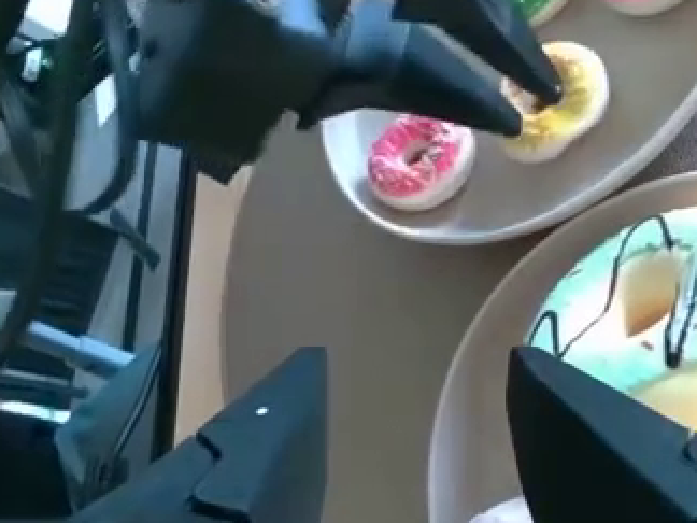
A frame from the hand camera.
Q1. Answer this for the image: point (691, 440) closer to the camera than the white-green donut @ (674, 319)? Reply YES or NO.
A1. YES

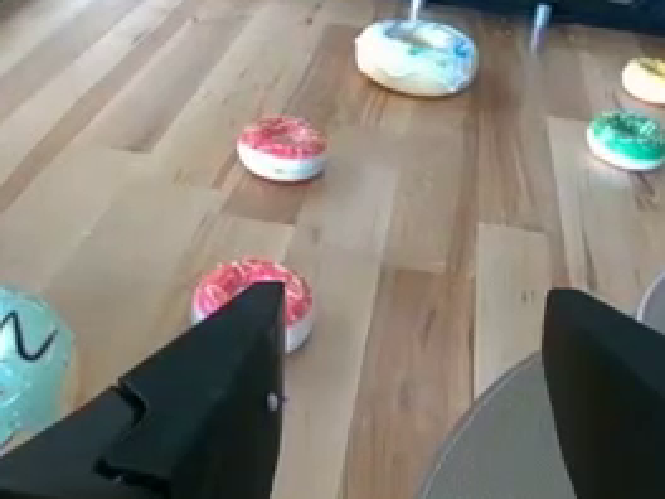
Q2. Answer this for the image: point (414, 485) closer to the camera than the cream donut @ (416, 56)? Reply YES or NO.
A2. YES

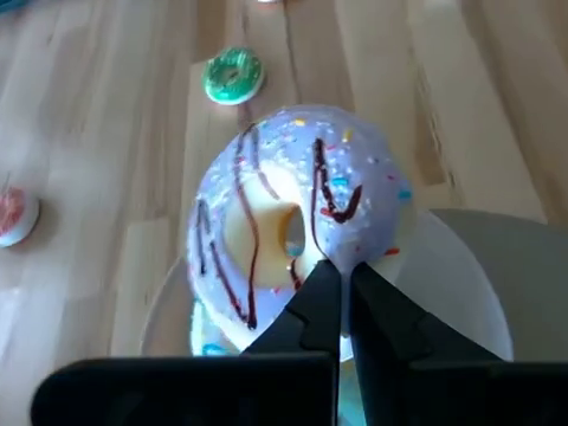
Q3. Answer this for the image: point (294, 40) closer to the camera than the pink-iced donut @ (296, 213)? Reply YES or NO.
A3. NO

